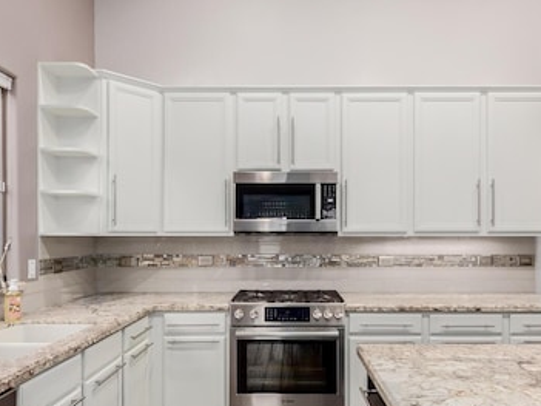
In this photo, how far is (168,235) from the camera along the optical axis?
11.5ft

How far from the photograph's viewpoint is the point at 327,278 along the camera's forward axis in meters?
3.75

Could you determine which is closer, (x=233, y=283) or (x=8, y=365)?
(x=8, y=365)

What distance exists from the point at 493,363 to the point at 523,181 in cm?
237

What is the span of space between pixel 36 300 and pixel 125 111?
4.67ft

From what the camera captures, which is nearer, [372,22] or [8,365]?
[8,365]

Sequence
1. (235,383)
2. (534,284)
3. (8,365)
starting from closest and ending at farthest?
(8,365) → (235,383) → (534,284)

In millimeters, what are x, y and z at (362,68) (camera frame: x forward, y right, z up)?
(3830, 753, 1070)

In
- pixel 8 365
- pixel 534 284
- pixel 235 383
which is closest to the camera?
pixel 8 365

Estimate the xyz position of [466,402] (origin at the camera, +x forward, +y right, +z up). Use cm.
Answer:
(112, 50, -50)

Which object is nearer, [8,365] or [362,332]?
[8,365]

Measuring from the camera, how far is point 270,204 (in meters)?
3.46

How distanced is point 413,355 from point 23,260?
7.89 ft

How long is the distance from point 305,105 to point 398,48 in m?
0.97

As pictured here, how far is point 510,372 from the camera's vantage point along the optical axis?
1.37 m

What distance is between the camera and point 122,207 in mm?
3408

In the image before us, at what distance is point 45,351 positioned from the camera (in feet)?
6.01

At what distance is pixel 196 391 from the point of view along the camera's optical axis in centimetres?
310

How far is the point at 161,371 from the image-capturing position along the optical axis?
122 inches

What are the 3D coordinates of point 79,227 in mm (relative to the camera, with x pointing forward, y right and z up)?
(3277, -1328, -183)

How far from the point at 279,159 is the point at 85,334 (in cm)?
189

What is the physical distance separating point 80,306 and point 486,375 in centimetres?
260

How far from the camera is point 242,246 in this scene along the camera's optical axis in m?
3.81
